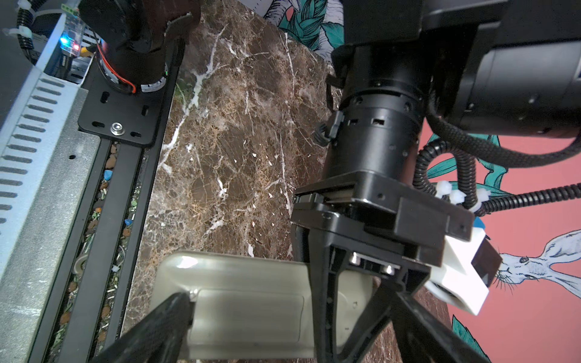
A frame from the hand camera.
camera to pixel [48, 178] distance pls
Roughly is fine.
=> 204 mm
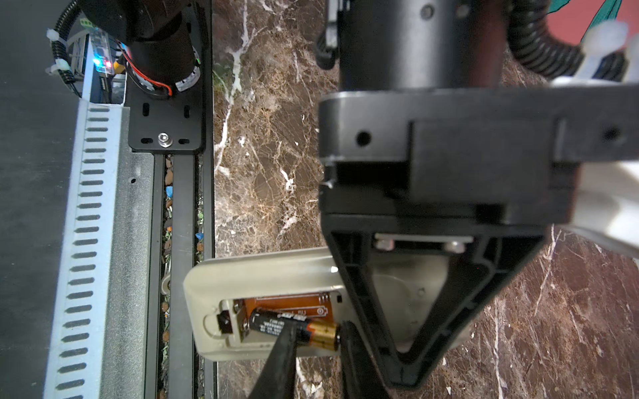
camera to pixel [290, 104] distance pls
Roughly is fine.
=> 302 mm
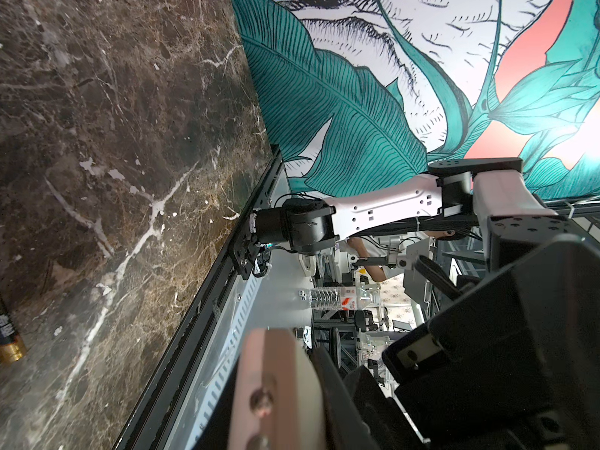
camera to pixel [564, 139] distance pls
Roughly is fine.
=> 616 mm
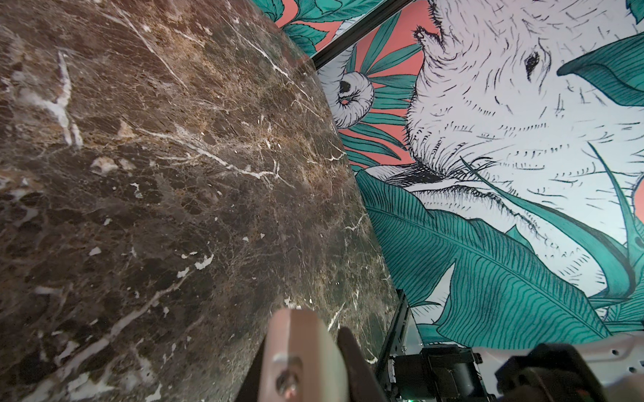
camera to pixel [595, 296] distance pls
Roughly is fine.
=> 581 mm
